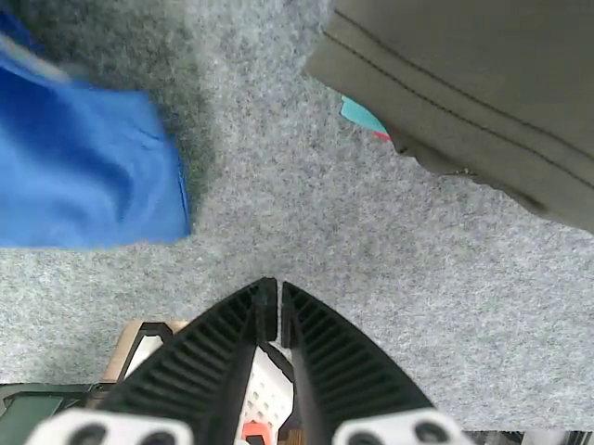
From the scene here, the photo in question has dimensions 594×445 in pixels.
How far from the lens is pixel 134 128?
171 millimetres

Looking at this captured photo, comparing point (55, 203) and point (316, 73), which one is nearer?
point (316, 73)

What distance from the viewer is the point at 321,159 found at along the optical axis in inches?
7.77

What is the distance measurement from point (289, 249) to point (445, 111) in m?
0.12

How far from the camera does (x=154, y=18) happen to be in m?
0.17

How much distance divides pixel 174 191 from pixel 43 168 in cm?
5.1

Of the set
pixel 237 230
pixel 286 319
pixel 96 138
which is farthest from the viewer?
pixel 237 230

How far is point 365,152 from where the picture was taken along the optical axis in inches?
7.67

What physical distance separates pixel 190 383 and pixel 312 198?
0.13m

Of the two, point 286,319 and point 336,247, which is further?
point 336,247

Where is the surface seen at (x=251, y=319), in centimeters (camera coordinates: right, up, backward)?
(-1.5, -2.7, -11.7)

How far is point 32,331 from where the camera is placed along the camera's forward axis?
25.5 cm

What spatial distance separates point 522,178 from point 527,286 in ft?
0.39

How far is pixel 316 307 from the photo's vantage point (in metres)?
0.12

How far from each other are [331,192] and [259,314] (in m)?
0.10

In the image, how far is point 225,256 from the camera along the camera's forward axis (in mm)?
224

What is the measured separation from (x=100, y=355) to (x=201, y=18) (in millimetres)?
208

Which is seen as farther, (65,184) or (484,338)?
(484,338)

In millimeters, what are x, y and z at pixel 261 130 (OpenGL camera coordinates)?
(-21, 43, -192)

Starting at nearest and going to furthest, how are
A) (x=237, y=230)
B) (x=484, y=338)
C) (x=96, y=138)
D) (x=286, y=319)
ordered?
(x=286, y=319) < (x=96, y=138) < (x=237, y=230) < (x=484, y=338)

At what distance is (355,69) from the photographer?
127mm

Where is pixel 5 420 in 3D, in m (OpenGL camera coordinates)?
(-0.190, -0.125, -0.260)

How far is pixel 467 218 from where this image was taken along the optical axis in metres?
0.21
